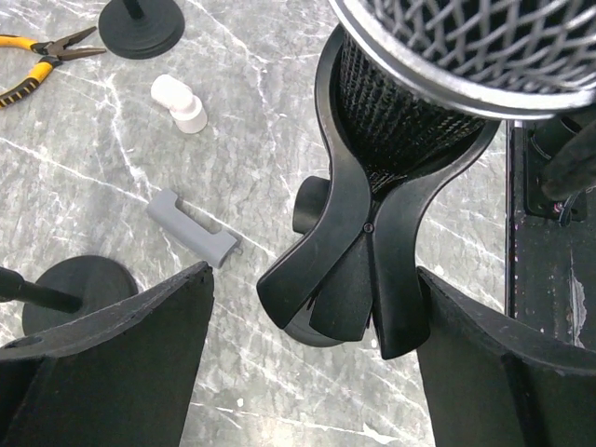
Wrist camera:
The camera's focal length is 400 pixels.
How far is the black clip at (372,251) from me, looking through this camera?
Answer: 13 centimeters
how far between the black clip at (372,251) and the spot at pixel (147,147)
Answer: 43 centimeters
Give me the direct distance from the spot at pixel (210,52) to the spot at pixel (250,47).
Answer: 5 centimeters
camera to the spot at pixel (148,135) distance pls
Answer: 50 centimeters
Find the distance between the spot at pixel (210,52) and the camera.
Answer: 54 centimeters
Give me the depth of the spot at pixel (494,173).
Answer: 47 centimeters
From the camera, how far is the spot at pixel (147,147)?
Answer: 50 centimeters
